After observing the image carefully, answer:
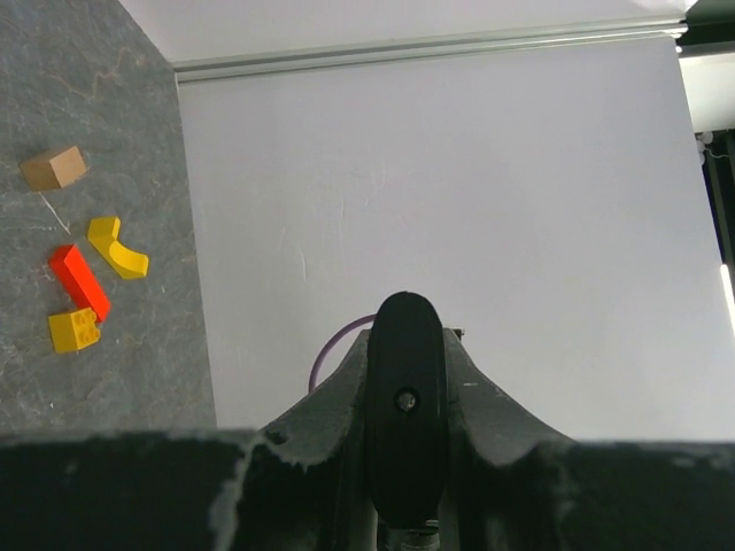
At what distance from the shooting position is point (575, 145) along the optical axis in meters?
0.869

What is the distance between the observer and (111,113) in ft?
1.979

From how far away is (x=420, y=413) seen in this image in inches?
3.50

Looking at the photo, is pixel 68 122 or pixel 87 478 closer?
pixel 87 478

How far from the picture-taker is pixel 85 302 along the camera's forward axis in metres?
0.474

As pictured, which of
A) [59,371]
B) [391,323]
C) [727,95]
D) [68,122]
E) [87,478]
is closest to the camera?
[87,478]

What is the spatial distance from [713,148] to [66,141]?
253.9 cm

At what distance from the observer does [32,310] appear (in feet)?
1.373

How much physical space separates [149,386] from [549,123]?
2.497 ft

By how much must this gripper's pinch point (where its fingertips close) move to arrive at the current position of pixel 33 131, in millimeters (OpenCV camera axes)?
(-297, -143, 304)

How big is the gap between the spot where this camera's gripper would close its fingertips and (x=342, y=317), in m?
0.710

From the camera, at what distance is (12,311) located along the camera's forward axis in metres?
0.395

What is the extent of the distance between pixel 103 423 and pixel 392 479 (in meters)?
0.488

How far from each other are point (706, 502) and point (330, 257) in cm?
84.0

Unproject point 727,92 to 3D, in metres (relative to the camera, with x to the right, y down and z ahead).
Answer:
(1.290, -0.658, 1.650)

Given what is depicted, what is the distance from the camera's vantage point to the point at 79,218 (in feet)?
1.656

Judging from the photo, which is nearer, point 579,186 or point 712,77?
point 579,186

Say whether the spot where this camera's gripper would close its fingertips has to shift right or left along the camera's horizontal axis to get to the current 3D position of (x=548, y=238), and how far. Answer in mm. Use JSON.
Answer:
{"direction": "right", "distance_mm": 310}

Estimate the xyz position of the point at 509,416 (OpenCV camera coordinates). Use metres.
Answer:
(0.024, 0.023, 0.080)

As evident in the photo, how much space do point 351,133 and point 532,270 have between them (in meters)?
0.400

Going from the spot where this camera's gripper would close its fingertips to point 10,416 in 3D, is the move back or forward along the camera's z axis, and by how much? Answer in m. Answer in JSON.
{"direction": "forward", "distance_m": 0.229}

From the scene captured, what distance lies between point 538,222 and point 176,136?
61.8 cm

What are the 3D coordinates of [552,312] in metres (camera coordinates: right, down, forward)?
(0.327, 0.066, 0.846)

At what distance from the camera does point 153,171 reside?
2.299 feet

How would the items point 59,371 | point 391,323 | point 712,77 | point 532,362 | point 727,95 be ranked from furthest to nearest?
point 727,95, point 712,77, point 532,362, point 59,371, point 391,323

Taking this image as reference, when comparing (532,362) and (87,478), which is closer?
(87,478)

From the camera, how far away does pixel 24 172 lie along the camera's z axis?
0.430 m
